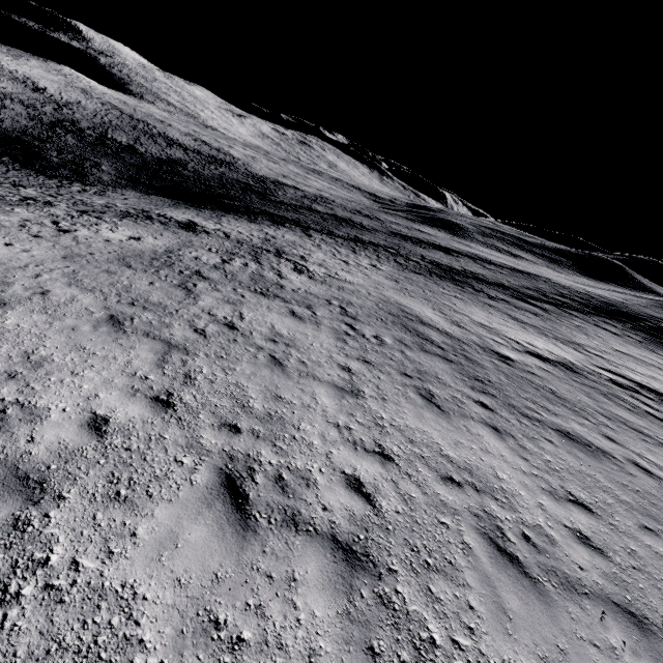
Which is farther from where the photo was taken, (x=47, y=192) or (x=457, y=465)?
(x=47, y=192)

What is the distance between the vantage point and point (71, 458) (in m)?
4.43

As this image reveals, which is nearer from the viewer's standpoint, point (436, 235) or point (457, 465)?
point (457, 465)

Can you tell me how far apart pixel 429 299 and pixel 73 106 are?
326 feet

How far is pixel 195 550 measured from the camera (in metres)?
3.81

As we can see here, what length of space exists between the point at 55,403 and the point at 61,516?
2200mm

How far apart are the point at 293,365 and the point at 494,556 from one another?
564cm

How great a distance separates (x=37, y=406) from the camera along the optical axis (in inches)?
200

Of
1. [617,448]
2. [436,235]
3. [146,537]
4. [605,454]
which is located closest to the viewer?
[146,537]

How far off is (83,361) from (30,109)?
90.9m

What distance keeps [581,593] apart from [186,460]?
6.02 metres

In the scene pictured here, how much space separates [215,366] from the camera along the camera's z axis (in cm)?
757

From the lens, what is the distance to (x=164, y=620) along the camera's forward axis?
316 cm

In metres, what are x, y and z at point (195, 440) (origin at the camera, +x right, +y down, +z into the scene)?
(-2.19, 1.76, 5.32)

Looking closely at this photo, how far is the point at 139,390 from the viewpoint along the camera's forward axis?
609cm

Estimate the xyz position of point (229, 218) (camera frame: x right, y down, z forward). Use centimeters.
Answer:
(-1174, -1305, 3812)

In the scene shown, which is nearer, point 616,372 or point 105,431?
point 105,431

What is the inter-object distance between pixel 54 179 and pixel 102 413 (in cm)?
5165

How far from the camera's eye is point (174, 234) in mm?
21516

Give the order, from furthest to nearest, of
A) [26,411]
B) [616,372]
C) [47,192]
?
[47,192] → [616,372] → [26,411]

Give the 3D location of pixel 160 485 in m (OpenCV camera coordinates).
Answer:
(-2.29, 2.06, 4.43)

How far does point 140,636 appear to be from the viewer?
300 cm

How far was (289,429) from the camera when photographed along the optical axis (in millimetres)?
6234
